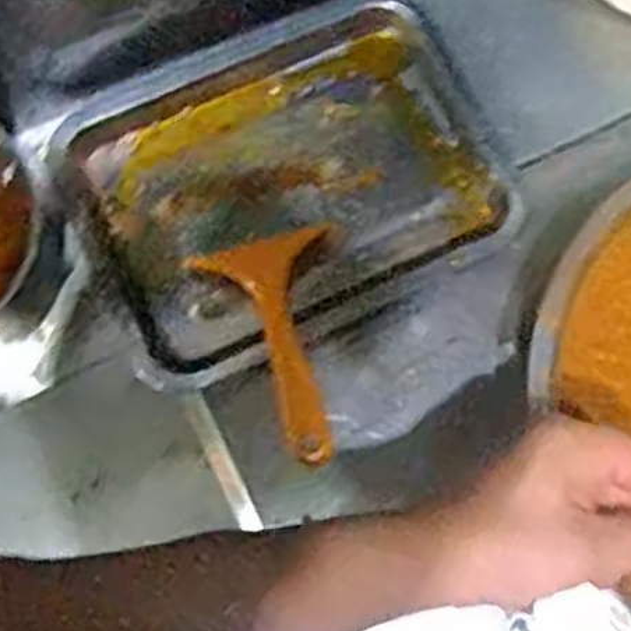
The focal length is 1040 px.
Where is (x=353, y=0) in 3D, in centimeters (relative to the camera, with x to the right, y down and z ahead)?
(2.6, -21.2, 68.6)

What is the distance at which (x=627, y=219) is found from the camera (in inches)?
23.08

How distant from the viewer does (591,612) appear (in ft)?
2.01

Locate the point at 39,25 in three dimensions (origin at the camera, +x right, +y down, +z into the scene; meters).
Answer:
(-0.165, -0.174, 0.623)

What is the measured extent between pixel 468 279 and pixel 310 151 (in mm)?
131

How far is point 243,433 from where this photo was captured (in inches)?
25.05

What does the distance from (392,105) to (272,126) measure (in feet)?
0.26

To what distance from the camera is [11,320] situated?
653 mm

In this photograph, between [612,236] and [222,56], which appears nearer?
[612,236]

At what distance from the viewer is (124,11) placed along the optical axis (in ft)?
2.10

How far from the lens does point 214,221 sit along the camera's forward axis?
643mm

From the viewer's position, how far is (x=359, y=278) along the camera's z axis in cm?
64.6

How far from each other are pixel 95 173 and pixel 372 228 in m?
0.18

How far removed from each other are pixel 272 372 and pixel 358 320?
0.06m

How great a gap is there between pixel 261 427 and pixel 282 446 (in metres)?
0.02

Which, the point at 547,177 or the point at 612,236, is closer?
the point at 612,236

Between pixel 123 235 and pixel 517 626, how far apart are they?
332 millimetres

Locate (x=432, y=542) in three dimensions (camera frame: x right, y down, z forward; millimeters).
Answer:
(48, 93, 431)

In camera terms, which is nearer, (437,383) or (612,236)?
(612,236)

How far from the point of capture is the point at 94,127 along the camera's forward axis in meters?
0.66

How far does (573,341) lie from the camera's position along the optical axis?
1.925 feet
